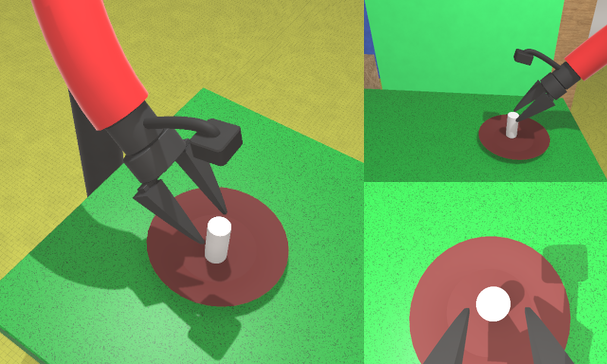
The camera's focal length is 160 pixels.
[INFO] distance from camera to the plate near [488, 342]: 0.20m
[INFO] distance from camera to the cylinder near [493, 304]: 0.14m
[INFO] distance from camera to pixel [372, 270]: 0.25m
